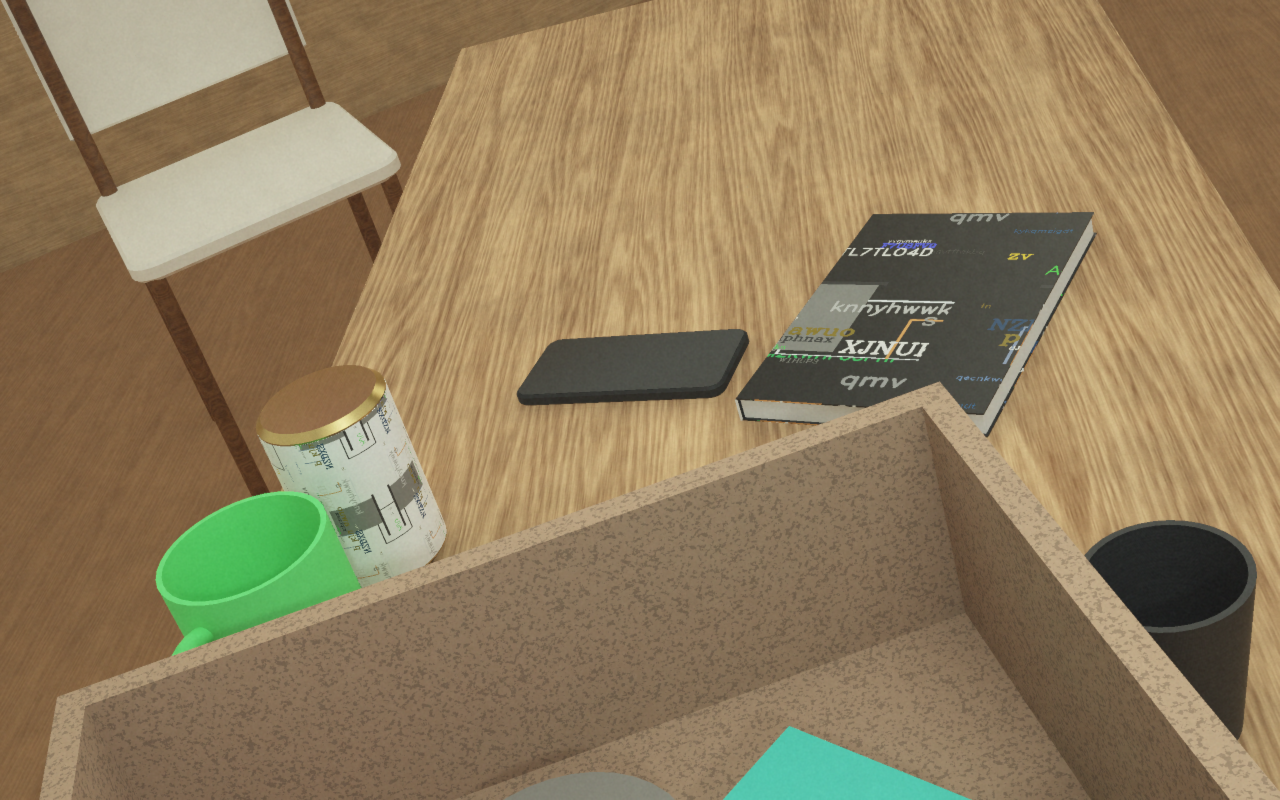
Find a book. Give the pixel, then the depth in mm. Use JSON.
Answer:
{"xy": [923, 315], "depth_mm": 938}

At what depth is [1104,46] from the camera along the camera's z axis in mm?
1237

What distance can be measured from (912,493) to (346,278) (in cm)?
266.0

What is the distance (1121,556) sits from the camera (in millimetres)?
634

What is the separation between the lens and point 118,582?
247.4cm

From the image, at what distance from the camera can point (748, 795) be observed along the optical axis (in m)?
0.615

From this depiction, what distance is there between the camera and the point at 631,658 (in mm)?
701

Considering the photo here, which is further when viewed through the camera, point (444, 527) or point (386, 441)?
point (444, 527)

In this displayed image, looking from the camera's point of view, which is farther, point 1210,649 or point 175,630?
point 175,630

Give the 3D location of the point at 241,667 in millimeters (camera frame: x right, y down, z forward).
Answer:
(-167, 112, 660)

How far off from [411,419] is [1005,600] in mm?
496

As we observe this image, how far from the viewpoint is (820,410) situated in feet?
2.932

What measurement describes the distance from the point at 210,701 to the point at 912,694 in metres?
0.304

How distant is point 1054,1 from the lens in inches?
52.94

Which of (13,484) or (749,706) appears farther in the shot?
(13,484)

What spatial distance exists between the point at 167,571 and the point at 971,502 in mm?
394

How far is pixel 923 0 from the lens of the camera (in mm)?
1433

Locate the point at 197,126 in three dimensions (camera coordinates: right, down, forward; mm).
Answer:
(-1098, -678, 3896)
